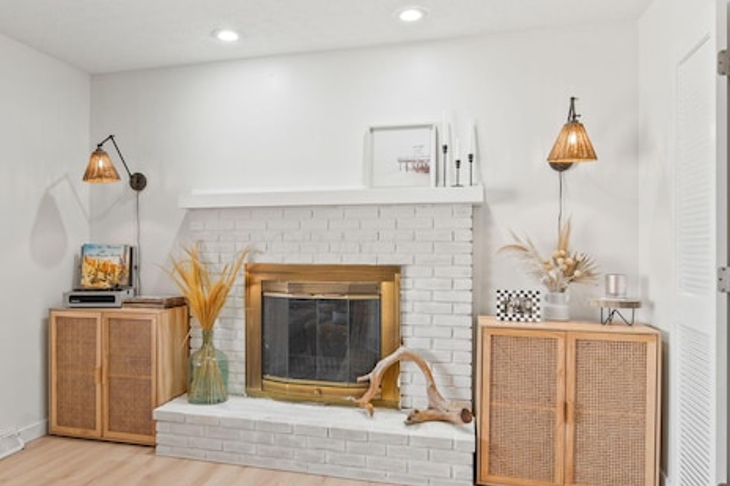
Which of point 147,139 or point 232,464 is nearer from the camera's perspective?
point 232,464

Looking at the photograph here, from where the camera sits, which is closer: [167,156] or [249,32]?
[249,32]

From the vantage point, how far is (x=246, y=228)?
3611 millimetres

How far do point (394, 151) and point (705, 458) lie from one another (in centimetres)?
216

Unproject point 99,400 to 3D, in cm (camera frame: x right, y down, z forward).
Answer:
(-170, 101, 345)

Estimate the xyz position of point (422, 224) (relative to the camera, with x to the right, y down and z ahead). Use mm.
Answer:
(330, -111, 3359)

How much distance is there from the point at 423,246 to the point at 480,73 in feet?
3.57

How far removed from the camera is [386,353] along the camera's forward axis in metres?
3.44

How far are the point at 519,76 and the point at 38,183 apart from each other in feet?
10.1

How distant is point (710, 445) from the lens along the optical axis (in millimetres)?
2158

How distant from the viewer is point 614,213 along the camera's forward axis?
10.7 feet

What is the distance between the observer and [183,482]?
9.53 ft

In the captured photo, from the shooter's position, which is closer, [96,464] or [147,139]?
[96,464]

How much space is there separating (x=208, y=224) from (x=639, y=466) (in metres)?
2.77

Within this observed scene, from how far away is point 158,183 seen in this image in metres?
3.84

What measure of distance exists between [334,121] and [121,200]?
164 cm

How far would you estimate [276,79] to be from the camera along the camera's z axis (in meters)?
3.68

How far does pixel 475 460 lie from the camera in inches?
120

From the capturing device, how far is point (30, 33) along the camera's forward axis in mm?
3163

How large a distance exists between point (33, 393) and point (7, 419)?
0.26 meters

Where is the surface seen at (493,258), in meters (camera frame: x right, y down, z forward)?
(0.74, 0.09, 3.39)
